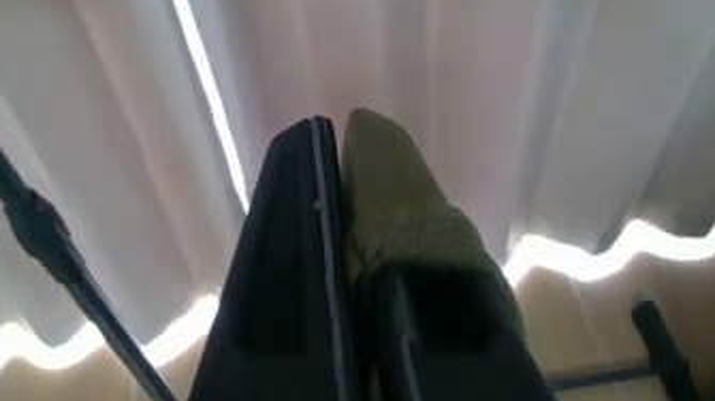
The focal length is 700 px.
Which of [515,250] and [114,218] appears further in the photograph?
[515,250]

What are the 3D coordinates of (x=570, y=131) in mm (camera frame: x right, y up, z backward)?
(280, 95, -954)

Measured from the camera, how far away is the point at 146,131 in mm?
815

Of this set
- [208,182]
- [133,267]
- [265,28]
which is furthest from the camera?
[133,267]

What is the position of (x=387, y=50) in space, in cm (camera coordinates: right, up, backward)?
(3.0, 16.6, -75.7)

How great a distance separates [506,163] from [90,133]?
0.539m

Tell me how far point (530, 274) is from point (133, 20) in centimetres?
86.6

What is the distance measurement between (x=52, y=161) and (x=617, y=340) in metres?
0.929

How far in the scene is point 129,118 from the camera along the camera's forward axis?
807 mm

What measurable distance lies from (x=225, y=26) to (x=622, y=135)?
1.885 feet

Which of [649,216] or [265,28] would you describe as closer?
[265,28]

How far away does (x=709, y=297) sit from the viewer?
4.042 feet

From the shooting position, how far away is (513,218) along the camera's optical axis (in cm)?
106.3

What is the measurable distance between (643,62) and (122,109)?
2.046 ft

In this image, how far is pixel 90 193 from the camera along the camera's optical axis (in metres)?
0.876

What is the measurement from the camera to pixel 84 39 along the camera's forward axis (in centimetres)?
69.6

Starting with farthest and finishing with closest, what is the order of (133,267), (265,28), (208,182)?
(133,267), (208,182), (265,28)

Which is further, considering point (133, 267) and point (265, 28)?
point (133, 267)

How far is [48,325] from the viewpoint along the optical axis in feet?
3.807

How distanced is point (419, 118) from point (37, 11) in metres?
0.458

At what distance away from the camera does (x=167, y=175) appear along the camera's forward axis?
2.914 feet

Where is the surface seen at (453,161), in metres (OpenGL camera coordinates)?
(0.126, 0.056, -0.951)

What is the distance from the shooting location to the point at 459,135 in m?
0.910
